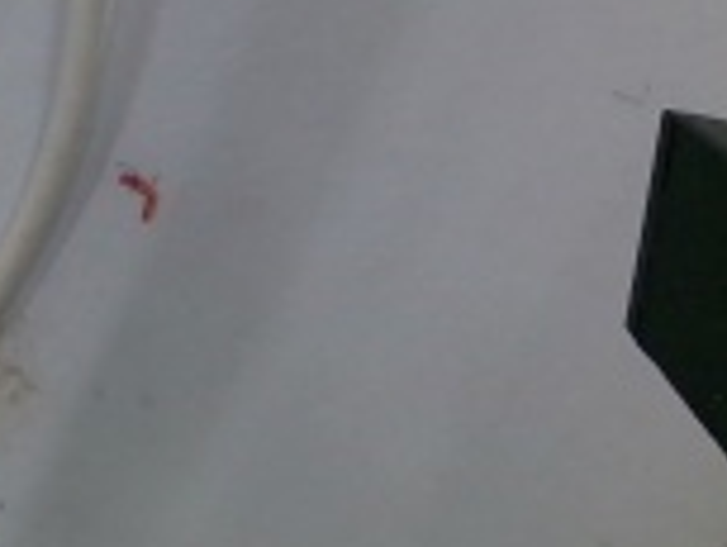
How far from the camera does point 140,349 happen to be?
8.62 inches

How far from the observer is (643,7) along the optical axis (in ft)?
0.714

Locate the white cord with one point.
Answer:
[59, 149]

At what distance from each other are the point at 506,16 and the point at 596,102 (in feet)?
0.084

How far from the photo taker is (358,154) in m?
0.216

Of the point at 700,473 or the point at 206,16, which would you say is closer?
the point at 206,16

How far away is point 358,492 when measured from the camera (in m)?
0.232

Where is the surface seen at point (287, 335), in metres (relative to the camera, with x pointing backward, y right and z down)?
(-0.222, -0.017, 0.013)

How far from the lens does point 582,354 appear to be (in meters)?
0.232

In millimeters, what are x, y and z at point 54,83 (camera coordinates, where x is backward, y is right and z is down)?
(-205, -64, -39)

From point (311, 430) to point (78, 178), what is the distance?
0.073 m

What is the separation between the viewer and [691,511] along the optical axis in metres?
0.242

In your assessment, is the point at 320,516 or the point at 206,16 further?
the point at 320,516

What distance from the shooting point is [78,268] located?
0.213 m

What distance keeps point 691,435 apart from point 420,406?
58 mm

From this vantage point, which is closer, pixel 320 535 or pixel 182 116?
pixel 182 116

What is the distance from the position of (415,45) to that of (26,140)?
0.273 ft

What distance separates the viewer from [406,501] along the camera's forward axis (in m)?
0.234
